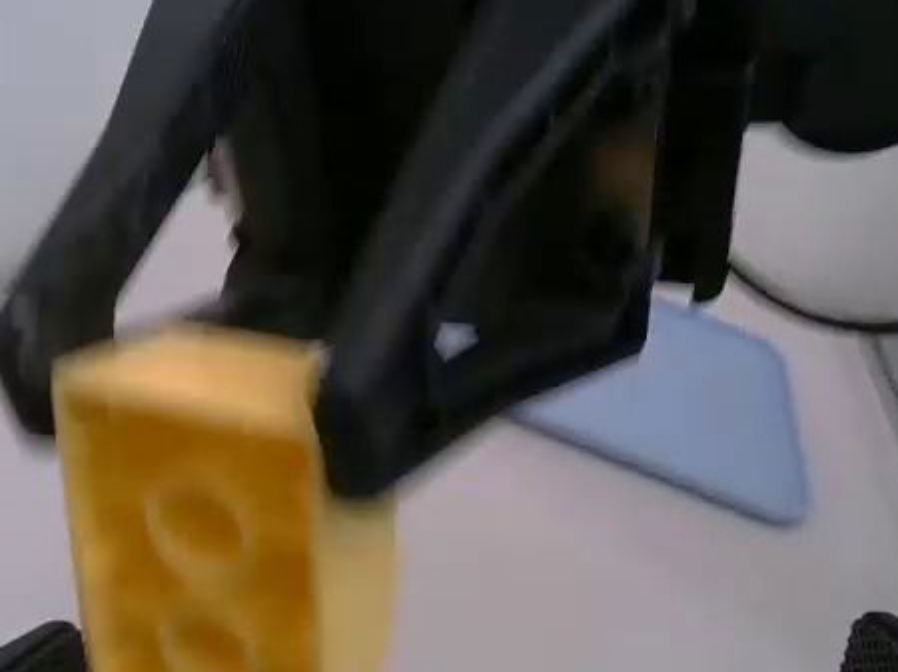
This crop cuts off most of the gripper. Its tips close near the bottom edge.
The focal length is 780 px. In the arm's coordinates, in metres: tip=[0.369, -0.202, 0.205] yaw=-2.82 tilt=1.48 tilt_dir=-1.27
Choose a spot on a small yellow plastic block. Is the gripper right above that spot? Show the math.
Small yellow plastic block: pixel (208, 551)
Going straight down, the gripper lands: below the picture
Gap right in the picture ≈ -0.030 m
Gap up in the picture ≈ -0.007 m (measured in the arm's xy plane; from this camera angle, the point appears above the landing spot)
Picture right, in the arm's axes = (cos(yaw), sin(yaw)) = (cos(-2.82), sin(-2.82)) = (-0.949, -0.316)
Picture up, in the arm's axes = (-sin(yaw), cos(yaw)) = (0.316, -0.949)
Move = gap right · picture right + gap up · picture up = -0.030 · (-0.949, -0.316) + (-0.007) · (0.316, -0.949) = (0.026, 0.016) m
New position = tip + move = (0.369, -0.202) + (0.026, 0.016) = (0.395, -0.186) m
Distance to move = √(0.026² + 0.016²) = 0.031 m
Lined up (within 0.02 m)? 0.031 ≥ 0.02, so no
